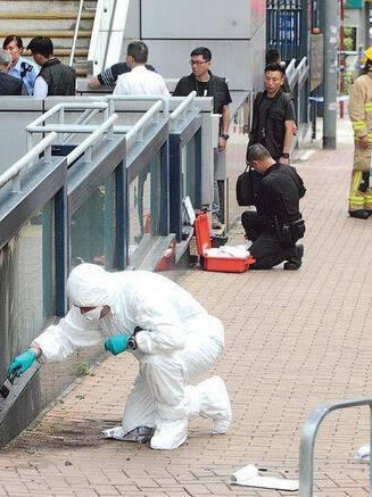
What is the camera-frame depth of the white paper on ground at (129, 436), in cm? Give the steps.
Opposite edges: (101, 433), (152, 435)
Actual span parallel to the image plane ≈ 28.5 cm
Span in pixels = √((152 - 101)² + (435 - 433)²) = 51 px
Focal length ≈ 1500 px
Distance = focal length · actual span / span in pixels = 1500 · 28.5 / 51 = 838.2 cm
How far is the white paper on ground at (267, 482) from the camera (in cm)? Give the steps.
Opposite edges: (232, 473), (298, 482)
Actual span parallel to the image plane ≈ 32.4 cm
Span in pixels = √((298 - 232)² + (482 - 473)²) = 67 px
Distance = focal length · actual span / span in pixels = 1500 · 32.4 / 67 = 725.4 cm
